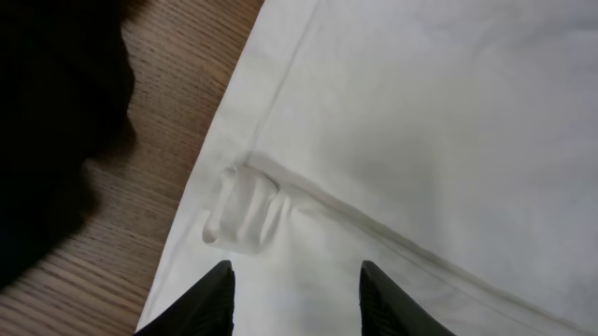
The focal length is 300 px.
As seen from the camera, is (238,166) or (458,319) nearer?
(238,166)

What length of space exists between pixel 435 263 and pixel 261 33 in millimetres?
175

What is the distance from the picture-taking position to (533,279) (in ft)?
0.667

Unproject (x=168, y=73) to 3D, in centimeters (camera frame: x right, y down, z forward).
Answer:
(-6.9, -5.0, 15.9)

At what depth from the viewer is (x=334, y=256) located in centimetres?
18.1

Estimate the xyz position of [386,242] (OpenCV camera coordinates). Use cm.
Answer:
(5.4, 4.6, 18.7)

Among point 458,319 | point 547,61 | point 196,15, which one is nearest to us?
point 196,15

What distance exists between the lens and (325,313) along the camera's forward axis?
18.8 cm

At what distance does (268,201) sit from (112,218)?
88mm

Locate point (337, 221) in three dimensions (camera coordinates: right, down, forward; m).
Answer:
(0.023, 0.031, 0.180)

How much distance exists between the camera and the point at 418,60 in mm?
171

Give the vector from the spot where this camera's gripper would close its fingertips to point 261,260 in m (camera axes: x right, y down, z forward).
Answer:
(-0.022, 0.020, 0.082)

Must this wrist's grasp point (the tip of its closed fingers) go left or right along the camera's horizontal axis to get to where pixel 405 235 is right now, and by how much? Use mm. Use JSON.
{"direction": "right", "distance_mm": 67}

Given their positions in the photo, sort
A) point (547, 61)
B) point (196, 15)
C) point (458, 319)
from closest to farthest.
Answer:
point (196, 15) < point (547, 61) < point (458, 319)

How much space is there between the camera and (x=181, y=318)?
0.061m

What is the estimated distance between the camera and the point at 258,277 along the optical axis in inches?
7.08

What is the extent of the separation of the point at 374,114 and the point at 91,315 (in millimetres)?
203

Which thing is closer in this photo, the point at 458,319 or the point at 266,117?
the point at 266,117

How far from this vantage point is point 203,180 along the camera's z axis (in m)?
0.169

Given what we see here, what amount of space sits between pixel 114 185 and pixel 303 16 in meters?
0.138

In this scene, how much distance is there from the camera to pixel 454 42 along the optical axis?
172 mm

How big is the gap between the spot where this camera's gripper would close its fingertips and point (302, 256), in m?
0.085

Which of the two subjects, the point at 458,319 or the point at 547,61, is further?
the point at 458,319

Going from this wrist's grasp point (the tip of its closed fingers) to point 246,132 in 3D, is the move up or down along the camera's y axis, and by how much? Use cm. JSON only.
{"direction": "up", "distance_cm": 5.4}

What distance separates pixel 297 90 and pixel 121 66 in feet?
0.299

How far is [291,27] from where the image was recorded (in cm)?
16.2

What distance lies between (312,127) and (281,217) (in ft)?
0.178
